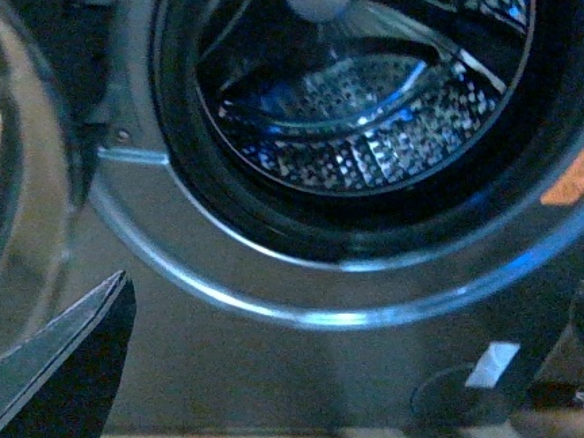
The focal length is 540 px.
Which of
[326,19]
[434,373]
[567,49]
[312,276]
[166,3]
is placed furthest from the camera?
[326,19]

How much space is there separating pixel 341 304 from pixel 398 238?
0.296 ft

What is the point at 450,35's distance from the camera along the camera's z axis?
82.3 cm

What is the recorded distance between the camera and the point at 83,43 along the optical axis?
1.084 ft

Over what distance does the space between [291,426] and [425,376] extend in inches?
6.95

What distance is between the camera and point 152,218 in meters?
0.47

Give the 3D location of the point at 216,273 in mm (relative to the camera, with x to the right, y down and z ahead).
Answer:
(-71, 52, 519)

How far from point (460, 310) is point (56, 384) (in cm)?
54.8

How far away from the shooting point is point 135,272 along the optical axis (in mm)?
507

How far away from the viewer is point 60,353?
0.08 metres

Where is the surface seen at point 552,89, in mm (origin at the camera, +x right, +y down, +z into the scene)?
(228, -113, 463)

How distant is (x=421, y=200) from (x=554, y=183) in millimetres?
127

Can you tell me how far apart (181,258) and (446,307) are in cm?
27.2

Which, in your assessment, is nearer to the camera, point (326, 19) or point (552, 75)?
point (552, 75)

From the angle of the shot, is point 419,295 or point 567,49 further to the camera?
point 419,295

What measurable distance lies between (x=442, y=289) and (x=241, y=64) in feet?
1.53

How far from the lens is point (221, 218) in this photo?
48.5cm

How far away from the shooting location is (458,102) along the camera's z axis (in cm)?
81.4

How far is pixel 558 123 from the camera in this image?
46.7 centimetres

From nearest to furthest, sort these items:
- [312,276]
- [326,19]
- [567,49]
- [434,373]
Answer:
[567,49] → [312,276] → [434,373] → [326,19]

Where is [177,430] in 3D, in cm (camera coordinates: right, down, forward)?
(-13.7, 25.4, 66.0)

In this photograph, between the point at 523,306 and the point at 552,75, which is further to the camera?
the point at 523,306

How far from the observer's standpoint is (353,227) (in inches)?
20.91
